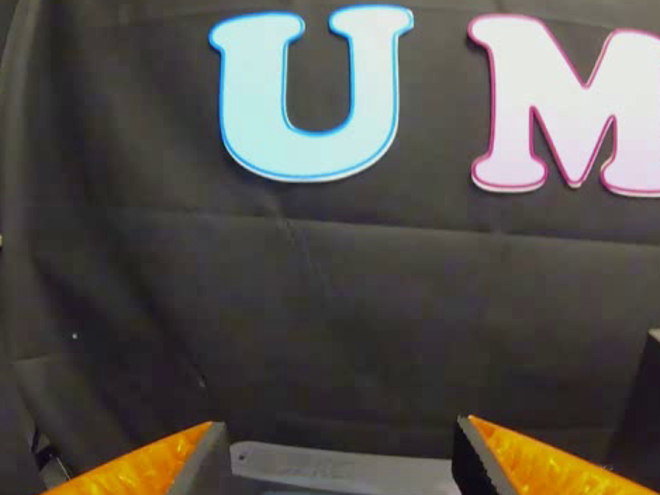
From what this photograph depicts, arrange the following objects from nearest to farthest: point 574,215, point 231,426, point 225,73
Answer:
point 574,215 < point 225,73 < point 231,426

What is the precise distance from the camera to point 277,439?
0.755 m

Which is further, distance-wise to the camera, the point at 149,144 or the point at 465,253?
the point at 149,144

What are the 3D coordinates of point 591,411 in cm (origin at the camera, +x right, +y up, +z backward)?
(44.1, -32.3, -64.7)

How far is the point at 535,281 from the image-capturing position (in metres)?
0.642

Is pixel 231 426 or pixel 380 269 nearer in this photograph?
pixel 380 269

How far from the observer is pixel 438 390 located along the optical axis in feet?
2.259

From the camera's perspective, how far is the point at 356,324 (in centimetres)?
69.5

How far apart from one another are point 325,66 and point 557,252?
479 millimetres

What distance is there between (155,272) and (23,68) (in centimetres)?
59.5

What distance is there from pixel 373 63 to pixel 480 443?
652 millimetres

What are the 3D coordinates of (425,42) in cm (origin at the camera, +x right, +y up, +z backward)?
(14.4, 35.8, -62.9)

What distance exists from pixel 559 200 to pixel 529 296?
171 mm

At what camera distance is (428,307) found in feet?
2.209

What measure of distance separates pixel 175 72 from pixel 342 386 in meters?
0.660

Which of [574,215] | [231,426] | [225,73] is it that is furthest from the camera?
[231,426]

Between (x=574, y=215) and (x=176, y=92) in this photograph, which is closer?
(x=574, y=215)

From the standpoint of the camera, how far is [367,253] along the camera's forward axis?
67.8 cm

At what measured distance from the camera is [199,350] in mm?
756

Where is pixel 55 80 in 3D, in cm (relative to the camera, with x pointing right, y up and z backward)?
(-55.2, 37.7, -74.8)

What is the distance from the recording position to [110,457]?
2.807 ft

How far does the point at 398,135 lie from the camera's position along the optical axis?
652 millimetres

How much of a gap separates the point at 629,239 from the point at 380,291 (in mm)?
404
